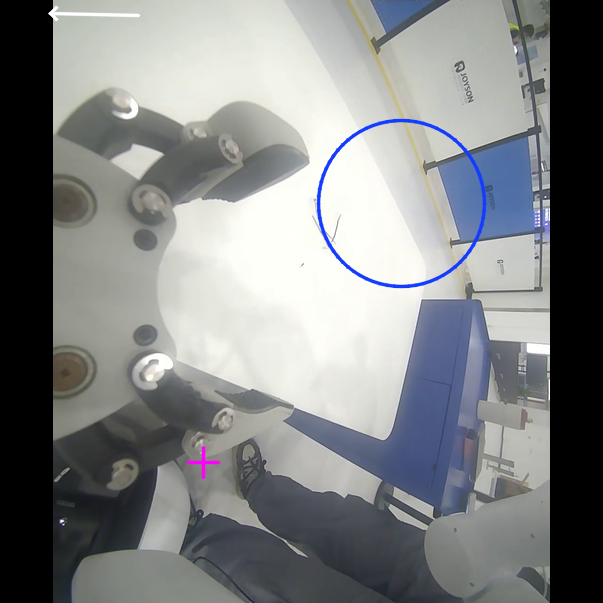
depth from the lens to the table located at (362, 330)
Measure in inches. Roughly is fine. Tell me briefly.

It's about 20 in away.

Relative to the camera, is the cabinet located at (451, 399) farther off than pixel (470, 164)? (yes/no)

No.

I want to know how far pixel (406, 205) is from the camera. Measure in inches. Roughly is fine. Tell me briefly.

It's roughly 95 in from the lens.

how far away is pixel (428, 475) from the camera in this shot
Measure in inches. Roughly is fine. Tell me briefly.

22 in or so.

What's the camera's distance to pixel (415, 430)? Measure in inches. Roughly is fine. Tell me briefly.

Pixel (415, 430) sits about 25 in away.

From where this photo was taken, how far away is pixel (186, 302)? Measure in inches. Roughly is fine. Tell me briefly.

It's about 10 in away.

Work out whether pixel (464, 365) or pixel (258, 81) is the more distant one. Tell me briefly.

That would be pixel (464, 365).

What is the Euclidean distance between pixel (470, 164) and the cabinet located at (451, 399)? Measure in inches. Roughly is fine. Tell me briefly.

124 in or so.

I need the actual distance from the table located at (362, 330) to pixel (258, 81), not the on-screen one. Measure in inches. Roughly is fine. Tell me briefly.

approx 20 in

